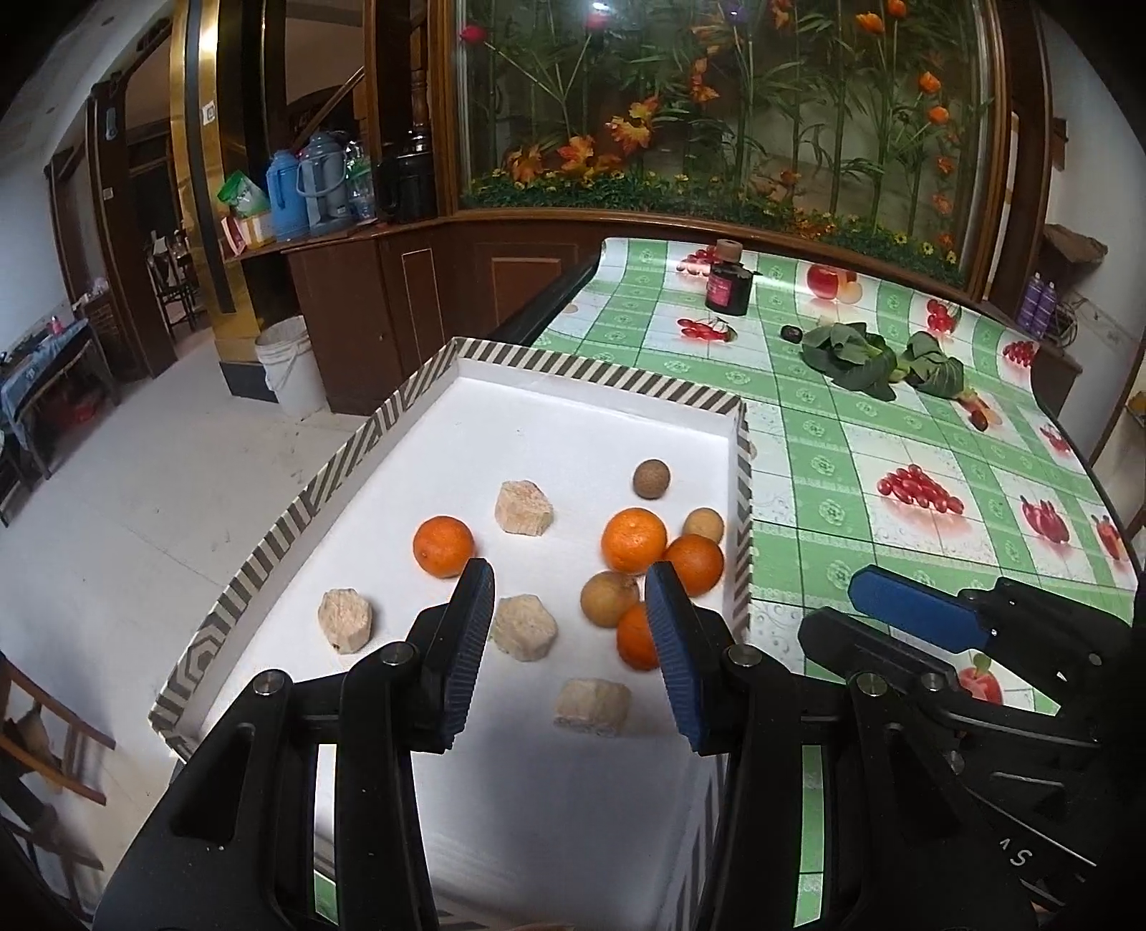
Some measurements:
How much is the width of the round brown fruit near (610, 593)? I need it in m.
0.03 m

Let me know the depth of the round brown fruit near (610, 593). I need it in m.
0.19 m

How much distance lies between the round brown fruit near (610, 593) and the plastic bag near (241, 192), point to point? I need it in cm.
190 cm

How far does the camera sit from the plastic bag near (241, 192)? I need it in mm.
1079 mm

